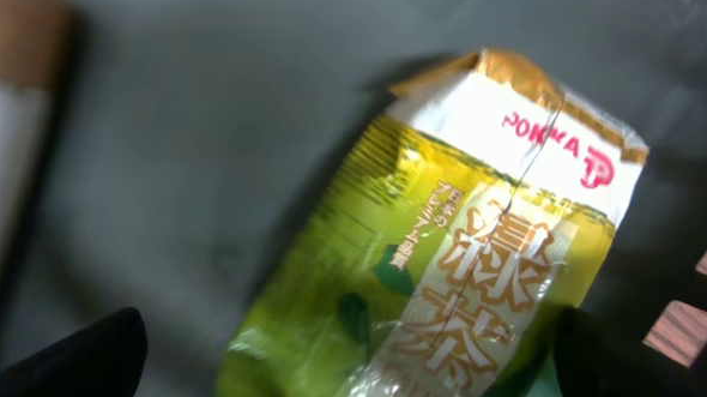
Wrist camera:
does the green tea carton seen at (463, 240) fall within 1.8 centimetres of gripper tips
(Y/N) -> N.
